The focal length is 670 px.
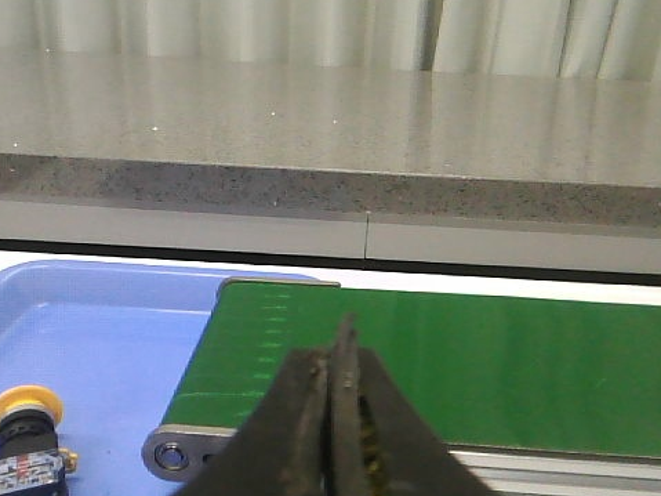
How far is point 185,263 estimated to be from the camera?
0.634 m

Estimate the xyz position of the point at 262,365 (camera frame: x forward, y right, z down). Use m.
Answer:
(0.358, -0.036, 0.062)

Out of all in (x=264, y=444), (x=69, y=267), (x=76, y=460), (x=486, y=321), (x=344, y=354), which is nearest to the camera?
(x=264, y=444)

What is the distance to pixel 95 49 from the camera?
3.808 ft

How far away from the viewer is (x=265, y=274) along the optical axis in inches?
21.54

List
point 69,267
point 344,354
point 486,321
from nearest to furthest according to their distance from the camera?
point 344,354 < point 486,321 < point 69,267

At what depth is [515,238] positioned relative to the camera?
2.029 ft

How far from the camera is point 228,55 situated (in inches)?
45.52

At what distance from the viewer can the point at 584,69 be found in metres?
1.140

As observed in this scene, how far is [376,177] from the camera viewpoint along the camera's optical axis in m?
0.595

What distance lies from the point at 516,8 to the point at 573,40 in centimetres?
11.1

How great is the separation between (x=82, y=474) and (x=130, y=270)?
0.648ft

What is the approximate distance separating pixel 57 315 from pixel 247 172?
0.643 ft

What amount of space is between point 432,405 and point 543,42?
0.938 metres

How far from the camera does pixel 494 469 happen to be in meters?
0.301

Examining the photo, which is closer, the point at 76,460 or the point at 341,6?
the point at 76,460

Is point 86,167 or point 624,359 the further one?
point 86,167

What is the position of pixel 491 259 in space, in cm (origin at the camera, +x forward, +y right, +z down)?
(63.0, 15.0, 1.0)

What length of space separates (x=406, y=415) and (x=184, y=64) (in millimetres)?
1095

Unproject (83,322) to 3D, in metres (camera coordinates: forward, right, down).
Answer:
(0.517, -0.187, 0.056)

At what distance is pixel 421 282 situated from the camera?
0.618 meters

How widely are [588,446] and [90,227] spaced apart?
1.592 ft

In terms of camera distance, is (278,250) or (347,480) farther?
(278,250)
